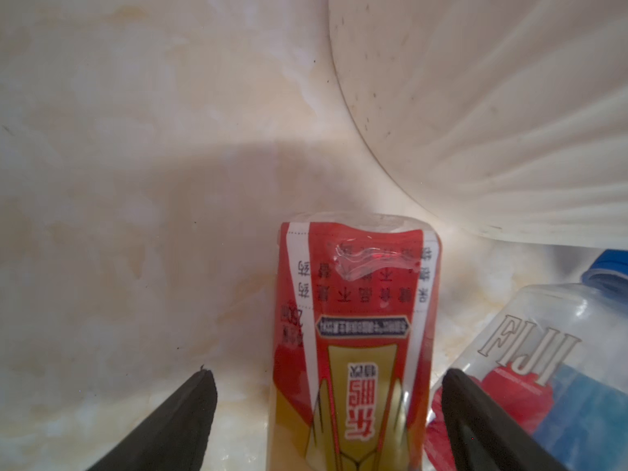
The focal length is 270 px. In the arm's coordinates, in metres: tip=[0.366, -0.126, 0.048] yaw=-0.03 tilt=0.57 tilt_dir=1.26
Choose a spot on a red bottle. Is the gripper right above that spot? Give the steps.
Red bottle: pixel (357, 316)
Spot straight below the gripper: (323, 390)
Offset right in the picture ≈ 0.007 m
Offset up in the picture ≈ 0.027 m
Picture right, in the arm's axes = (cos(yaw), sin(yaw)) = (cos(-0.03), sin(-0.03)) = (1.000, -0.030)
Picture up, in the arm's axes = (-sin(yaw), cos(yaw)) = (0.030, 1.000)
Move = offset right × picture right + offset up × picture up = 0.007 × (1.000, -0.030) + 0.027 × (0.030, 1.000) = (0.008, 0.027) m
Target = tip + move = (0.366, -0.126) + (0.008, 0.027) = (0.374, -0.099) m
Length of the move = √(0.008² + 0.027²) = 0.028 m
Lined up (within 0.02 m)? 0.028 ≥ 0.02, so no
